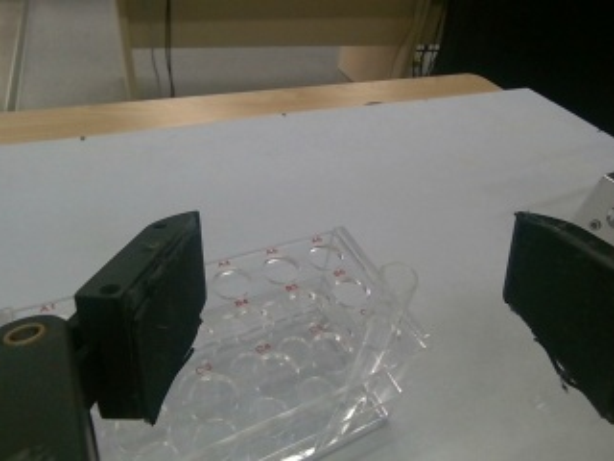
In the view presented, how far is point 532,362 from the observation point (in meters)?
0.260

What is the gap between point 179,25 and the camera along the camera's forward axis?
139.9 centimetres

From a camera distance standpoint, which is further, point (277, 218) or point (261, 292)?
point (277, 218)

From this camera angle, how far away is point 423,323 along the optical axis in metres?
0.272

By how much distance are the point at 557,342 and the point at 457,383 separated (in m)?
0.178

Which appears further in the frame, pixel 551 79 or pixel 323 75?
pixel 323 75

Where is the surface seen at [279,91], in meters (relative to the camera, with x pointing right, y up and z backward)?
(-0.036, 0.181, -0.543)

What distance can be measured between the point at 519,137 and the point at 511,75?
90.2 centimetres

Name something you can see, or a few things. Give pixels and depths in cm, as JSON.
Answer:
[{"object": "rack", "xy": [290, 337], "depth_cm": 17.1}]

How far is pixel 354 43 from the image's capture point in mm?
1684

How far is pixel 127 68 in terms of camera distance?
58.74 inches

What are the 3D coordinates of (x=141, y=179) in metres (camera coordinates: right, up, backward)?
(-0.137, 0.042, -0.346)

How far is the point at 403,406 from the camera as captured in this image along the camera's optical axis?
22.8 centimetres

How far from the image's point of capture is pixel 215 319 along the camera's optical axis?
17.3 cm

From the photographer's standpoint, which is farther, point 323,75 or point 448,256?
point 323,75

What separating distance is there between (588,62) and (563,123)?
65.4cm

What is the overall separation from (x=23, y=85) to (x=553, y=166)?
2.097m

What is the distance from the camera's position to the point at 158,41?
139.8 centimetres
